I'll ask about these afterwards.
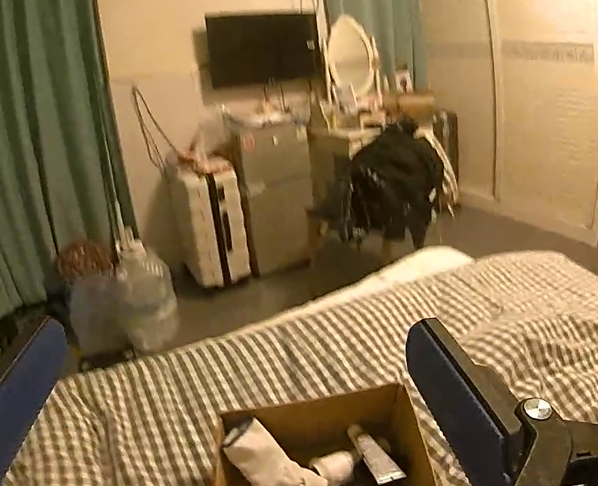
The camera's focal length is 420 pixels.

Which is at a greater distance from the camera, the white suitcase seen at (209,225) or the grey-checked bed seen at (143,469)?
white suitcase

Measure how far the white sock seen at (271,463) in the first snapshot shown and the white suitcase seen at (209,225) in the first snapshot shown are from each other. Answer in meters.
1.7

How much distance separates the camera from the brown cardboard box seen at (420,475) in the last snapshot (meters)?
0.4

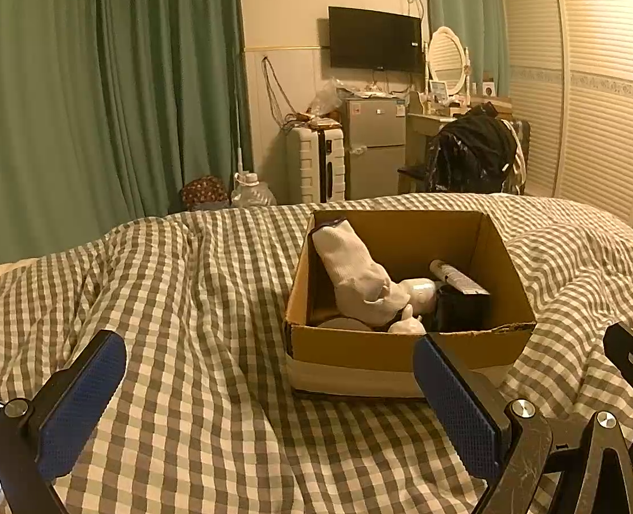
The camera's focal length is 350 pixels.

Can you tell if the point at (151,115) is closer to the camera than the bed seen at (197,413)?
No

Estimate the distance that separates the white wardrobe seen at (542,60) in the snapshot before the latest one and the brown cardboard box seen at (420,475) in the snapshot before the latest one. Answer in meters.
2.6

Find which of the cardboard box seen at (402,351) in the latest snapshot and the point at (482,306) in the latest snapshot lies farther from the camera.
point at (482,306) in the latest snapshot

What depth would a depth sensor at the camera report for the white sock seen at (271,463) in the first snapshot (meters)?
0.4

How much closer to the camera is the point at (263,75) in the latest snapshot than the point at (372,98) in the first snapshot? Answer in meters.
0.6

